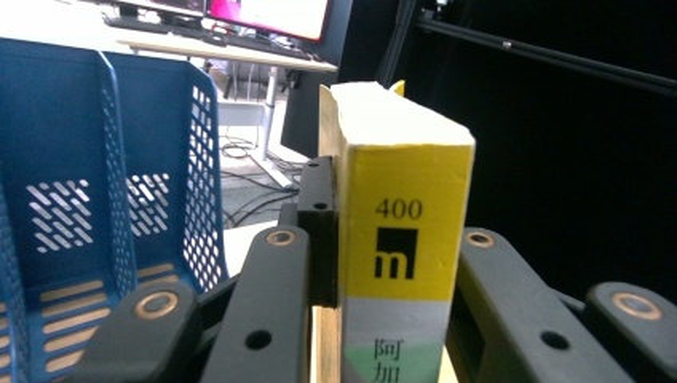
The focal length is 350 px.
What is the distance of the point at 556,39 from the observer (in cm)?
117.4

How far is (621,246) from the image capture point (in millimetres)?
1096

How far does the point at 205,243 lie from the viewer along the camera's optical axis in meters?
0.401

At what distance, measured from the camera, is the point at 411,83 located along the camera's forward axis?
161.8cm

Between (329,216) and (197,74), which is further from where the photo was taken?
(197,74)

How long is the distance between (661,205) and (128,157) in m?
1.350

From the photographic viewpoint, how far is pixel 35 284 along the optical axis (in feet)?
1.276

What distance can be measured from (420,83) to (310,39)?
701 mm

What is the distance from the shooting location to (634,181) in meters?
1.059

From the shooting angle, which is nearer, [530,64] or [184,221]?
[184,221]

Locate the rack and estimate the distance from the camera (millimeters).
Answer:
(102,184), 379 millimeters

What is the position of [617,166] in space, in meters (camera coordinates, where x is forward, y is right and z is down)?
(1.087, 0.882, -0.079)

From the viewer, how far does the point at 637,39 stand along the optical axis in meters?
1.023

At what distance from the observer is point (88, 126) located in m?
0.344

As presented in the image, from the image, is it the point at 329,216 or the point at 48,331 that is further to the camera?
the point at 48,331

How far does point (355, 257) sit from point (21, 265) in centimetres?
46.6

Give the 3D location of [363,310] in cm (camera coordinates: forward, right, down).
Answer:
(6.6, 0.5, 2.2)

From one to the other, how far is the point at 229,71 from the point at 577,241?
2569 millimetres
